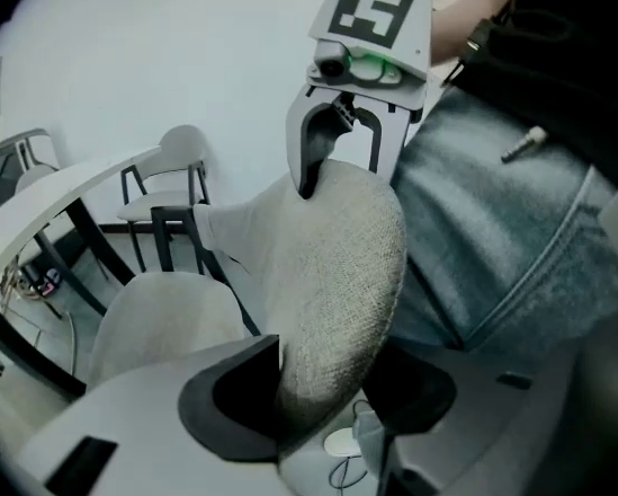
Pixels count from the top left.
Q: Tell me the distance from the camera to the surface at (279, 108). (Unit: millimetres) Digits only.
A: 833
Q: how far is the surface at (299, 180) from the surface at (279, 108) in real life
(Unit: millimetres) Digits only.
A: 1033
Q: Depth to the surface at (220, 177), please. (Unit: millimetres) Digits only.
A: 1019
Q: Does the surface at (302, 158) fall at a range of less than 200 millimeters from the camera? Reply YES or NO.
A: YES.
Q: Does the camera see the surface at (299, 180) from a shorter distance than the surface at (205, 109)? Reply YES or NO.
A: YES.
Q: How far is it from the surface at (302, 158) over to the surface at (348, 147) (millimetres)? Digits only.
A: 1121
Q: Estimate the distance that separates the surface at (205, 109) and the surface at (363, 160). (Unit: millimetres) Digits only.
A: 1090
